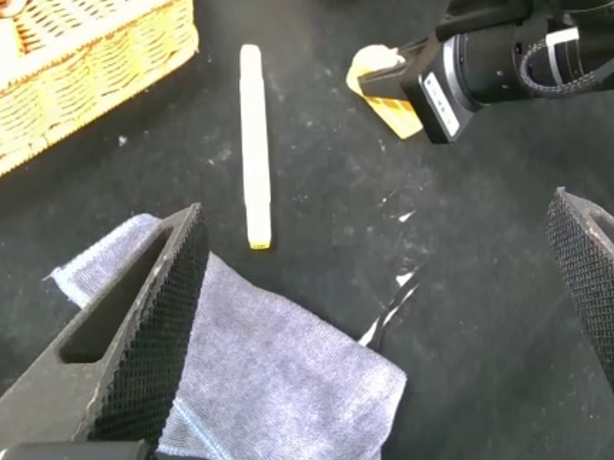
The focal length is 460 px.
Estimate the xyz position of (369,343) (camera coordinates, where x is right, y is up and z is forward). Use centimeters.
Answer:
(4.0, -7.1, 28.5)

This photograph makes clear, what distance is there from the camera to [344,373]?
0.802 feet

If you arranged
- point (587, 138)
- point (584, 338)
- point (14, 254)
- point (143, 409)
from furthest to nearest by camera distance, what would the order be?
point (587, 138), point (584, 338), point (14, 254), point (143, 409)

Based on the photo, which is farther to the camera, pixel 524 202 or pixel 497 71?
pixel 524 202

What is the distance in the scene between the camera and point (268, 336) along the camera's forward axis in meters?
0.250

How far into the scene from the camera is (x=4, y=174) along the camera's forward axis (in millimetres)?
284

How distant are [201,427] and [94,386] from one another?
7.11 inches

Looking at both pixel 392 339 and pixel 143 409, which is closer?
pixel 143 409

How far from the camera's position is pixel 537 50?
214mm

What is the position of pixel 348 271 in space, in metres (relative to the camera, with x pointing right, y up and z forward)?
(0.028, -0.027, 0.300)

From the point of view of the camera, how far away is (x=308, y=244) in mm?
302

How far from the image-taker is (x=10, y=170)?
0.935ft

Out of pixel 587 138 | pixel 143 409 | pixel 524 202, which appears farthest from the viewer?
pixel 587 138

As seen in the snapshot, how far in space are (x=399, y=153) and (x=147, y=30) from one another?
187mm

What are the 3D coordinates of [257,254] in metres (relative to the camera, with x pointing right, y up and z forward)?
(-0.031, -0.015, 0.294)

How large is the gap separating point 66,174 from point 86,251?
6.7 centimetres

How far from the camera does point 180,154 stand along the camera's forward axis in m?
0.310

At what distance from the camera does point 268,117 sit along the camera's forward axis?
0.333 meters

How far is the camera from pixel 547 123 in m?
0.382

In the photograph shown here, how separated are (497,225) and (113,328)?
0.307 metres

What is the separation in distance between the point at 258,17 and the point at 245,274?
0.208 m

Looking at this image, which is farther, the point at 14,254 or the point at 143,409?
the point at 14,254

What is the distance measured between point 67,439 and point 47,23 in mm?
336
